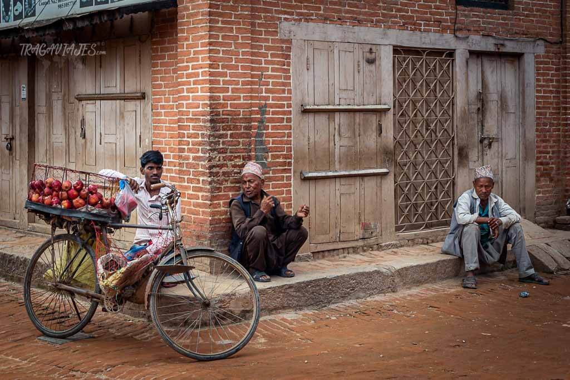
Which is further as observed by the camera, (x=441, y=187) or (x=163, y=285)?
(x=441, y=187)

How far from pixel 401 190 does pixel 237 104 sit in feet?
9.01

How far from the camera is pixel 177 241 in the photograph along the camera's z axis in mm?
5898

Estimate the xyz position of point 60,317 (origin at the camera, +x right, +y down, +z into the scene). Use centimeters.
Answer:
(-193, 110, 662)

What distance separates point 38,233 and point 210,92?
13.1ft

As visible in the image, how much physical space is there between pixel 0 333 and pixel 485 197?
5.28 m

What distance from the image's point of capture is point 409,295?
8242 millimetres

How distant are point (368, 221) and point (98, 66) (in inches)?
150

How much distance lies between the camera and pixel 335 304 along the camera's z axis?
785cm

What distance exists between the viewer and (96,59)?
9469 mm

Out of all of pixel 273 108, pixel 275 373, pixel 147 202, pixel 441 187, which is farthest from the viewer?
pixel 441 187

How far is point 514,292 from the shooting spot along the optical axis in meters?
8.42

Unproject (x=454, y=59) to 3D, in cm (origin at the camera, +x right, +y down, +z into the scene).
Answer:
(222, -171, 1008)

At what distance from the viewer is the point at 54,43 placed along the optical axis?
32.8ft

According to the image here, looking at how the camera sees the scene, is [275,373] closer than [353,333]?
Yes

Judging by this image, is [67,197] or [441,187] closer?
[67,197]

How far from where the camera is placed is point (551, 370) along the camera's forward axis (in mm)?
5582

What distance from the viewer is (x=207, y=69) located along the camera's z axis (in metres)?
7.79

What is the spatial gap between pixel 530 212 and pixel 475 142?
1488 millimetres

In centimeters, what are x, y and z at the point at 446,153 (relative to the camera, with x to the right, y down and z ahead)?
(214, -49, 1015)

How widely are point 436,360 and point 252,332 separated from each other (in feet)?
4.67

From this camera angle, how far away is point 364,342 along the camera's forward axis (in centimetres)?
642

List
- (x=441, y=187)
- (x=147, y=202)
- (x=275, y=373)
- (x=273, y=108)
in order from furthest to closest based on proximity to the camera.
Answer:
(x=441, y=187)
(x=273, y=108)
(x=147, y=202)
(x=275, y=373)
